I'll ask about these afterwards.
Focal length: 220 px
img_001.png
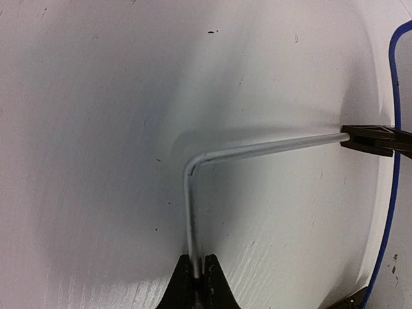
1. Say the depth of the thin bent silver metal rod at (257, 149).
Depth: 10.5 centimeters.
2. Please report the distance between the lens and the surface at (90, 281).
8.8 centimeters or so.
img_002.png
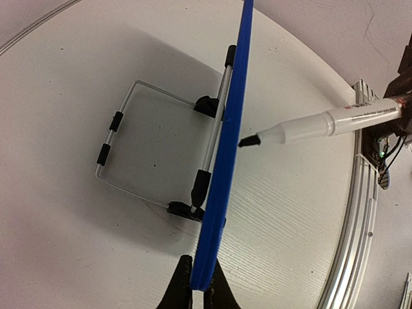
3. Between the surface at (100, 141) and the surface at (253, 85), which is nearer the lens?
The surface at (100, 141) is in front.
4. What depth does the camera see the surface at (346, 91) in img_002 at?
I'd say 52.2 centimeters.
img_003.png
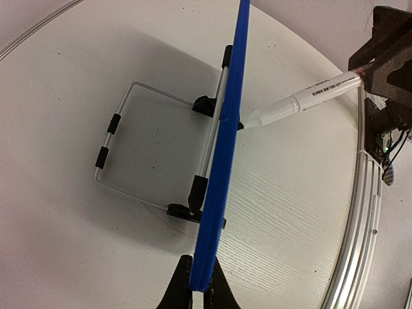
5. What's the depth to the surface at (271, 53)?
44.2 centimeters, roughly.
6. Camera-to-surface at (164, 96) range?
32.3 centimeters.
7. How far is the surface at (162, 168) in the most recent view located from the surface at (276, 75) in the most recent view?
I'd say 30.3 centimeters.
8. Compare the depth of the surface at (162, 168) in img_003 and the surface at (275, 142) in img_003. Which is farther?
I'd go with the surface at (275, 142) in img_003.
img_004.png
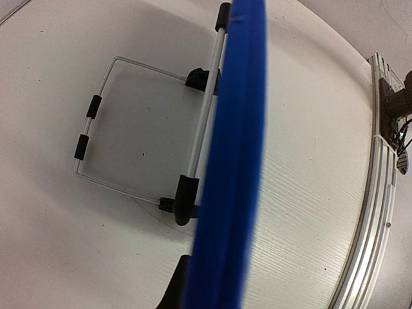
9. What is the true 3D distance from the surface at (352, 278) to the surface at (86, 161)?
They're about 42.2 centimeters apart.
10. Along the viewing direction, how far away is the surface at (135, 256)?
About 20.8 centimeters from the camera.
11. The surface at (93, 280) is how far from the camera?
It's about 18.8 centimeters away.
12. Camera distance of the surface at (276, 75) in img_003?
Around 41.6 centimeters.
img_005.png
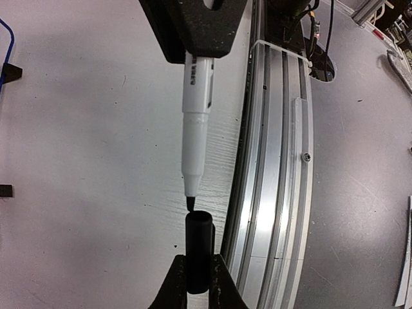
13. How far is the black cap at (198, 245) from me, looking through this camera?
Its depth is about 8.4 centimeters.
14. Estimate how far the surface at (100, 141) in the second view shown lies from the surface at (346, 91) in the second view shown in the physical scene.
Around 63.0 centimeters.
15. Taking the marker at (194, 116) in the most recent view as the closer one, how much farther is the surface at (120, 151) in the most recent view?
Around 15.1 centimeters, I think.
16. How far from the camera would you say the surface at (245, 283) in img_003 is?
Estimated at 25.4 centimeters.
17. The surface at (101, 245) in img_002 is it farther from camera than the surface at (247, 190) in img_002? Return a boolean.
False
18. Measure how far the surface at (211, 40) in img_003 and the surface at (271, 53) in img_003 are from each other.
Close to 14.3 centimeters.
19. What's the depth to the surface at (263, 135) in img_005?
Depth: 25.0 centimeters.
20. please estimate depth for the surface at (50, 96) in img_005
Approximately 22.0 centimeters.
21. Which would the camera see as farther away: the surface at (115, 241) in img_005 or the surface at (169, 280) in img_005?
My answer is the surface at (115, 241) in img_005.
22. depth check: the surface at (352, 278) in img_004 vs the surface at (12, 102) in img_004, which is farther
My answer is the surface at (352, 278) in img_004.
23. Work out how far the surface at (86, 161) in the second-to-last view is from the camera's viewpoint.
That's 22.2 centimeters.
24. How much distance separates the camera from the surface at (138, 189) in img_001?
The surface at (138, 189) in img_001 sits about 9.1 centimeters away.
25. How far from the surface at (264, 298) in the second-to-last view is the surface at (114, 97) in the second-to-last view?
Best guess: 31.3 centimeters.
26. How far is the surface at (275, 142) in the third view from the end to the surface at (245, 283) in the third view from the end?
Looks like 22.4 centimeters.
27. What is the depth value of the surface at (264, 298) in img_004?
Estimated at 22.5 centimeters.
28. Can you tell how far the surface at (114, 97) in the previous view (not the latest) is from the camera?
Maybe 25.0 centimeters.
